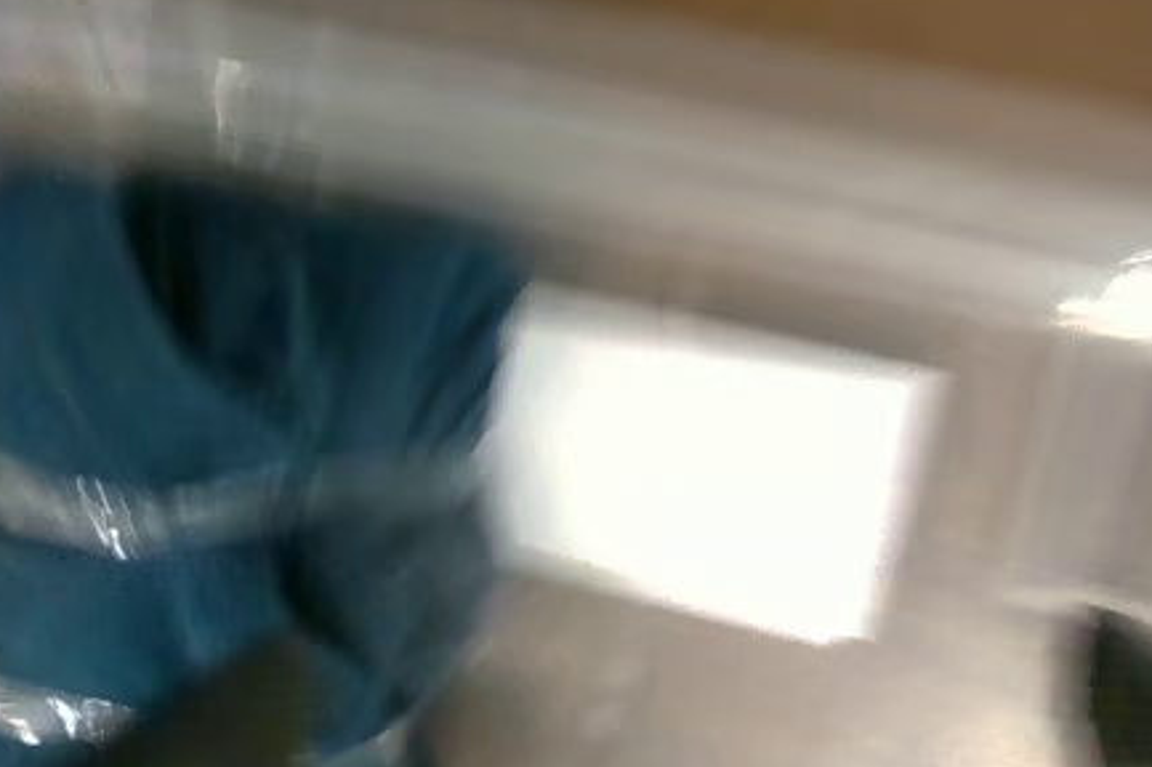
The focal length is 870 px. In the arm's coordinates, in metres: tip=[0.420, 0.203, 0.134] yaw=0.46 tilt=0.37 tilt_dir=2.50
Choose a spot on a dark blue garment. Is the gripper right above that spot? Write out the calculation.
Dark blue garment: at (203, 334)
Going straight down, the gripper lands at: (750, 432)
Gap right in the image ≈ -0.103 m
Gap up in the image ≈ 0.031 m
Image right, in the arm's axes = (cos(yaw), sin(yaw)) = (cos(0.46), sin(0.46)) = (0.896, 0.444)
Image up, in the arm's axes = (-sin(yaw), cos(yaw)) = (-0.444, 0.896)
Move = gap right × image right + gap up × image up = -0.103 × (0.896, 0.444) + 0.031 × (-0.444, 0.896) = (-0.106, -0.018) m
Target = tip + move = (0.420, 0.203) + (-0.106, -0.018) = (0.314, 0.185) m
Distance to move = √((-0.106)² + (-0.018)²) = 0.108 m
Lined up (within 0.02 m)? 0.108 ≥ 0.02, so no
